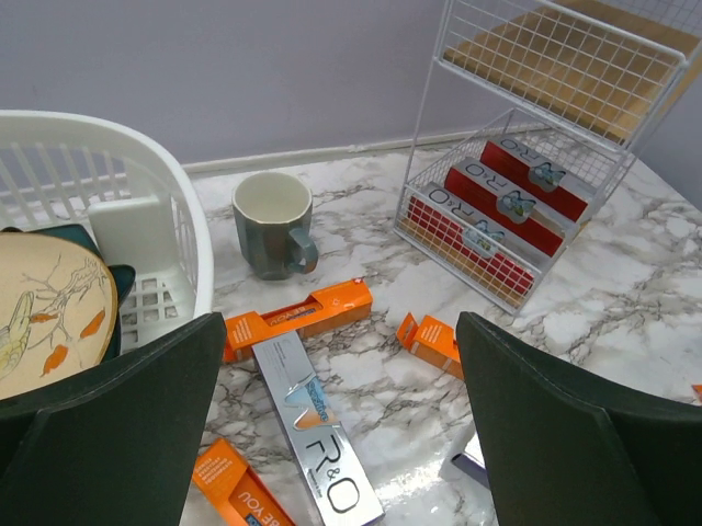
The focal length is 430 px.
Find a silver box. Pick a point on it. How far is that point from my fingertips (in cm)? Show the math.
Where the fingertips would meet: pixel (335, 322), depth: about 14.9 cm
Silver box: pixel (342, 492), depth: about 34.7 cm
Forward = object depth - fingertip depth = 34.7 - 14.9 = 19.8 cm
Right of the fingertips: about -0.3 cm
Down from the fingertips: about 16.4 cm
Straight-line distance = sqrt(forward^2 + right^2 + down^2) = sqrt(19.8^2 + (-0.3)^2 + 16.4^2) = 25.7 cm
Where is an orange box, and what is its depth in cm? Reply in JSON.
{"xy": [225, 477], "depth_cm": 34.9}
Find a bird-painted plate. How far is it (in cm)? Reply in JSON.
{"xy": [57, 287], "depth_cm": 39.3}
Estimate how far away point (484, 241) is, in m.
0.526
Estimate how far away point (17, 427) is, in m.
0.060
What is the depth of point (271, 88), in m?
0.597
